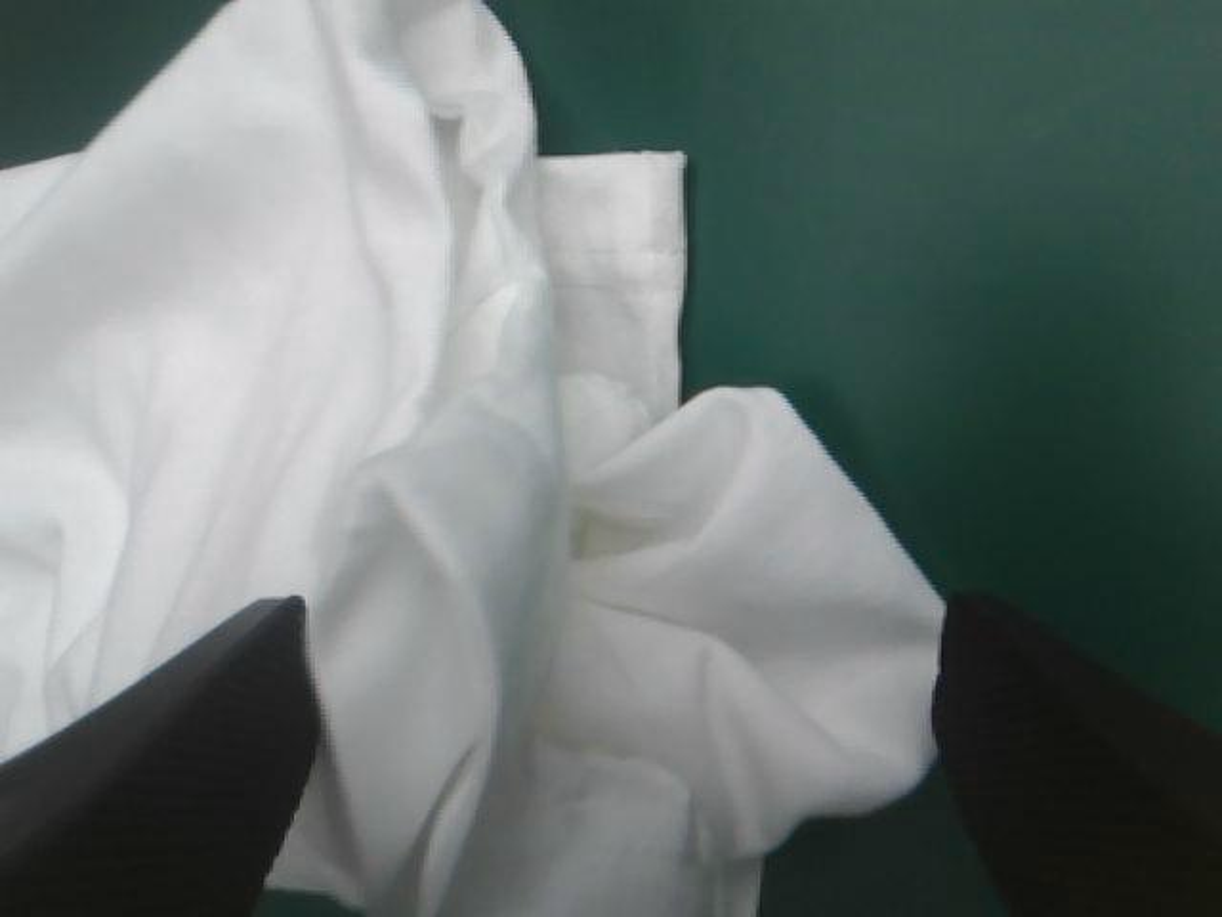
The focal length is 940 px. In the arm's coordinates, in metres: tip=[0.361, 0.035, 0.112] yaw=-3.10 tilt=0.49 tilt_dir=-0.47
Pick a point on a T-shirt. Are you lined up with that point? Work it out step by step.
T-shirt: at (230, 342)
Where the gripper would land: (689, 603)
Offset right in the picture ≈ -0.090 m
Offset up in the picture ≈ 0.037 m
Picture right, in the arm's axes = (cos(yaw), sin(yaw)) = (cos(-3.10), sin(-3.10)) = (-0.999, -0.042)
Picture up, in the arm's axes = (-sin(yaw), cos(yaw)) = (0.042, -0.999)
Move = offset right × picture right + offset up × picture up = -0.090 × (-0.999, -0.042) + 0.037 × (0.042, -0.999) = (0.091, -0.033) m
Goal = tip + move = (0.361, 0.035) + (0.091, -0.033) = (0.452, 0.002) m
Length of the move = √(0.091² + (-0.033)²) = 0.097 m
Lined up (within 0.02 m)? 0.097 ≥ 0.02, so no
